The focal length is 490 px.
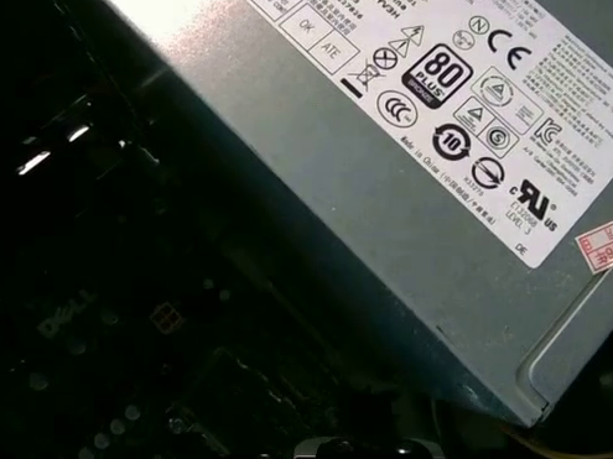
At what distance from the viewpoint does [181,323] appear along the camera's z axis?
0.209 metres

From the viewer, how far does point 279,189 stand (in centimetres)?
8.9

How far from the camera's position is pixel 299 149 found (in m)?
0.083

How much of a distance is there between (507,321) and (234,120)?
0.184 feet

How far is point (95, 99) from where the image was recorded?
0.192 m

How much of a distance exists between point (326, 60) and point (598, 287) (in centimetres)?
6.1

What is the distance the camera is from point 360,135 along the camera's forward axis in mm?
84

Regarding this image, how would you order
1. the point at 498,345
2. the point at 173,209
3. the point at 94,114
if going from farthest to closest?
the point at 173,209 > the point at 94,114 > the point at 498,345

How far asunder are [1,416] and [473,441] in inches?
7.57

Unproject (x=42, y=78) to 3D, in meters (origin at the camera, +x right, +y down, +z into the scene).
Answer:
(-0.079, -0.045, 0.149)

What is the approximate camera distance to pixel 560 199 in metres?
0.083

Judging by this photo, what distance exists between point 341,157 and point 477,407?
54mm

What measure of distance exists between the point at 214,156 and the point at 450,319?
7.0 cm

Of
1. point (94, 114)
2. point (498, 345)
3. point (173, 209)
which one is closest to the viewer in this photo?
point (498, 345)

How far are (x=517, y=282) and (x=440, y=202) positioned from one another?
0.060 feet

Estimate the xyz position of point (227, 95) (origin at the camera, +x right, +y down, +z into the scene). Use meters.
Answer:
(-0.014, -0.023, 0.085)

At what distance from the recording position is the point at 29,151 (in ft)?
0.602

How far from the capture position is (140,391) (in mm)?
202

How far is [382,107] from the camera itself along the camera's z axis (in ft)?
0.280

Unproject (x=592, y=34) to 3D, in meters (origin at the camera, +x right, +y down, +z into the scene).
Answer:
(0.056, -0.038, 0.092)

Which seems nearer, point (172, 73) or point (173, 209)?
point (172, 73)

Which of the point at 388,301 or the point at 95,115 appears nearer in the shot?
the point at 388,301
